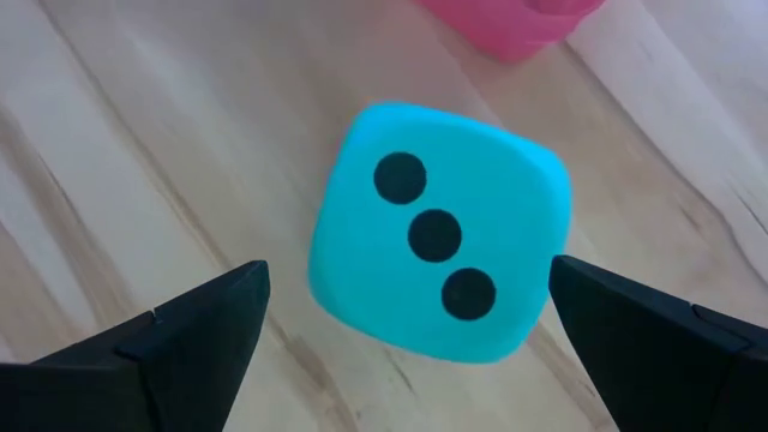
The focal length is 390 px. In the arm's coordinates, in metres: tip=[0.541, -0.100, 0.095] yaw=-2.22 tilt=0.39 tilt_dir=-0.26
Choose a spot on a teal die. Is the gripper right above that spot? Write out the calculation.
Teal die: pixel (437, 282)
Going straight down, the gripper lands at: (422, 270)
Offset right in the picture: about 0.005 m
Offset up in the picture: about -0.004 m
Picture right, in the arm's axes = (cos(yaw), sin(yaw)) = (cos(-2.22), sin(-2.22)) = (-0.605, -0.797)
Picture up, in the arm's axes = (-sin(yaw), cos(yaw)) = (0.797, -0.605)
Move = offset right * picture right + offset up * picture up = 0.005 * (-0.605, -0.797) + (-0.004) * (0.797, -0.605) = (-0.006, -0.002) m
Target = tip + move = (0.541, -0.100) + (-0.006, -0.002) = (0.535, -0.102) m
Length of the move = sqrt((-0.006)^2 + (-0.002)^2) = 0.006 m
Lined up (within 0.02 m)? 0.006 < 0.02, so yes
